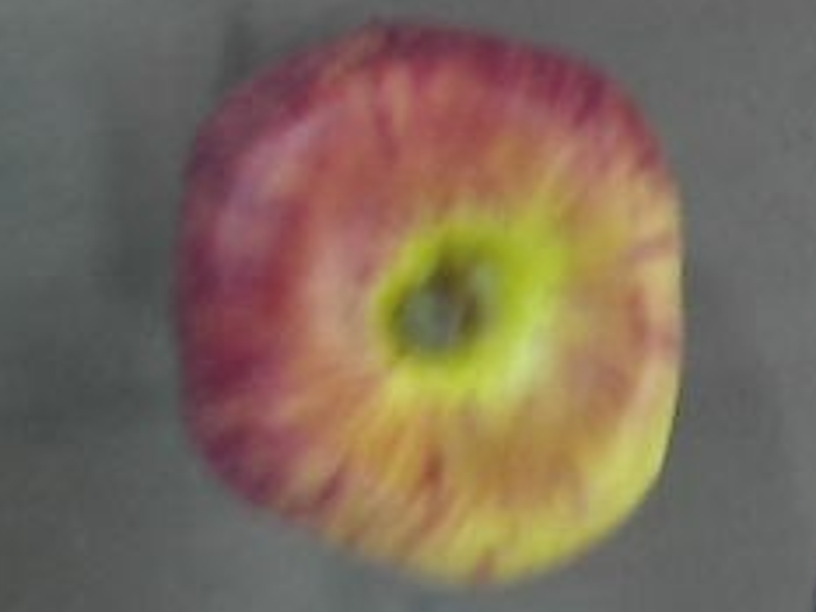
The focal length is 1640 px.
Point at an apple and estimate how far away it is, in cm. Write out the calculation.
Pixel: (432, 239)
Endpoints: (429, 29), (429, 578)
Apparent size = 578 − 29 = 549 px
Physical size ≈ 6.5 cm
Distance from the camera = focal length × physical size ÷ apparent size = 1640 × 6.5 ÷ 549 = 19.4 cm
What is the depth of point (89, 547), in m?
0.25
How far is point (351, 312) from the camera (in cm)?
18.2
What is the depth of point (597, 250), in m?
0.18
